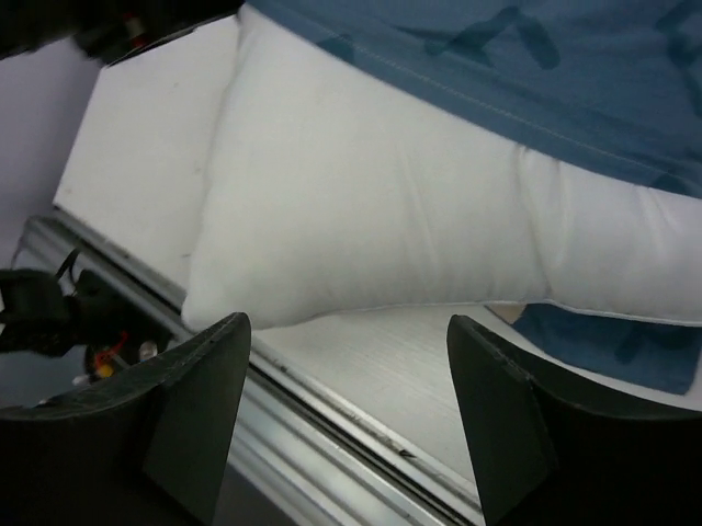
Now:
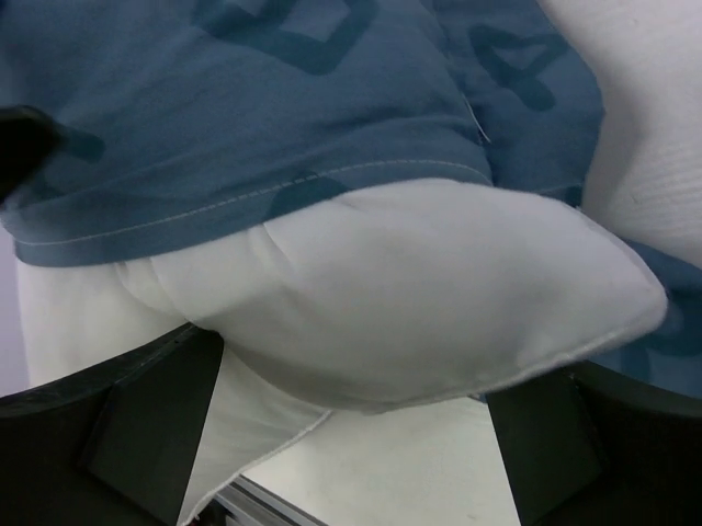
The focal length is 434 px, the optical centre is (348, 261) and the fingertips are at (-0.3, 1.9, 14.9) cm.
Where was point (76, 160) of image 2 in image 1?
[528, 55]
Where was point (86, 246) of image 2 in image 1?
[500, 118]
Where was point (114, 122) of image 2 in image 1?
[576, 54]
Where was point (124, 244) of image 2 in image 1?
[541, 139]
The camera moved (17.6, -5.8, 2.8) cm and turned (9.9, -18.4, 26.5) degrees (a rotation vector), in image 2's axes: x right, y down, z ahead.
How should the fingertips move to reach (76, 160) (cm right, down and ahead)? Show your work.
Same point in image 1: (528, 55)
Lens distortion: small
Corrected for the turn = (528, 55) rotated by (-9.9, 18.4, -26.5) degrees = (579, 20)
Disparity in x = 579 - 76 = 503 px
Pixels from centre = 579 - 348 = 231 px
Depth = (focal length * move right - pixels from centre * move ahead) / disparity = (434 * 17.6 - 231 * 2.8) / 503 = (7638.4 - 646.8) / 503 = 6991.6 / 503 = 13.9 cm
Right of the camera ≈ -8.9 cm
Down from the camera ≈ -3.3 cm
Offset = (right, down, depth) - fingertips = (-8.9, -3.3, 13.9) - (-0.3, 1.9, 14.9) = (-8.6, -5.2, -1.0) cm
Is that point where the fingertips would close? no
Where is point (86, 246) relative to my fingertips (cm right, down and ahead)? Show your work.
Same point in image 1: (500, 118)
Lens distortion: small
Corrected for the turn = (500, 118) rotated by (-9.9, 18.4, -26.5) degrees = (585, 90)
Disparity in x = 585 - 86 = 499 px
Pixels from centre = 585 - 348 = 237 px
Depth = (focal length * move right - pixels from centre * move ahead) / disparity = (434 * 17.6 - 237 * 2.8) / 499 = (7638.4 - 663.6) / 499 = 6974.8 / 499 = 14.0 cm
Right of the camera = (x - centre x) * depth / focal length = (86 - 348) * 14.0 / 434 = -8.5 cm
Down from the camera = (y - centre y) * depth / focal length = (246 - 261) * 14.0 / 434 = -0.5 cm
Offset = (right, down, depth) - fingertips = (-8.5, -0.5, 14.0) - (-0.3, 1.9, 14.9) = (-8.2, -2.4, -0.9) cm
Is that point where the fingertips would close? no
